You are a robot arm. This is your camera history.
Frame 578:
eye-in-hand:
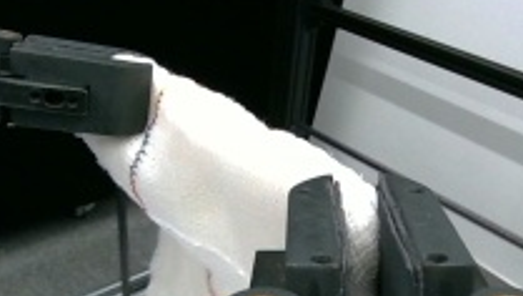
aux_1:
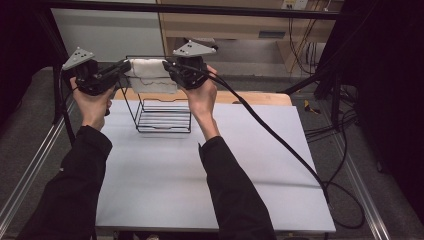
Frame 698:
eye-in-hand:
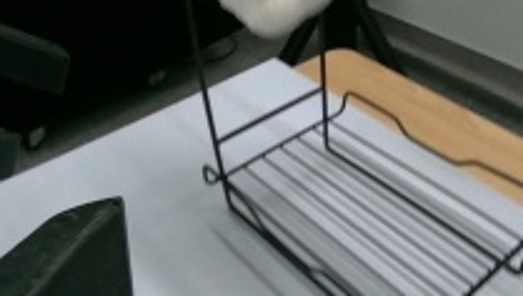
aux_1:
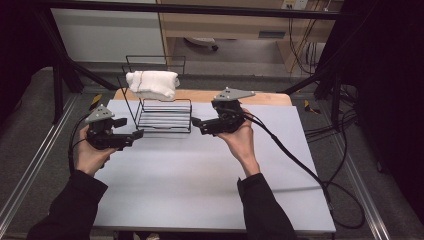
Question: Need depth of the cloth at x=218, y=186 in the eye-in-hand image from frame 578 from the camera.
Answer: around 0.16 m

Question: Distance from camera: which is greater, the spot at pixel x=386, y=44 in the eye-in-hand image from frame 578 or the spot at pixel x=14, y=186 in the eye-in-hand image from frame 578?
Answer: the spot at pixel x=14, y=186 in the eye-in-hand image from frame 578

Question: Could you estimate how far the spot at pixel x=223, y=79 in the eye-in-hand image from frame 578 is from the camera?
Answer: around 1.57 m

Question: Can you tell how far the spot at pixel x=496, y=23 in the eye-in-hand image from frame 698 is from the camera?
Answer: around 1.51 m

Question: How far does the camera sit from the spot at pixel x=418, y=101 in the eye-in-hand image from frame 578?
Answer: around 1.52 m

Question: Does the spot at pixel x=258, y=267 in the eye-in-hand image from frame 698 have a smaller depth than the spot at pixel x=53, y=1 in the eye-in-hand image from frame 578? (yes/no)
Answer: yes

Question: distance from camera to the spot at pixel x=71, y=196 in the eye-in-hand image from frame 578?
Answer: around 1.62 m

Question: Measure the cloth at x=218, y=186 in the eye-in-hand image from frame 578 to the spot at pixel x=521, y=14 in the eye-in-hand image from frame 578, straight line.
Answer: around 1.26 m

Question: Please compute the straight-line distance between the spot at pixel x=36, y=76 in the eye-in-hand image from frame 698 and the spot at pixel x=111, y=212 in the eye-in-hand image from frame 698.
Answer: around 0.23 m

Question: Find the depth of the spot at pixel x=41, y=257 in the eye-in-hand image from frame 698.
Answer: around 0.07 m

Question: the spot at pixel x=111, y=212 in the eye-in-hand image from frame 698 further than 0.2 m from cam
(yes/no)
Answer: no

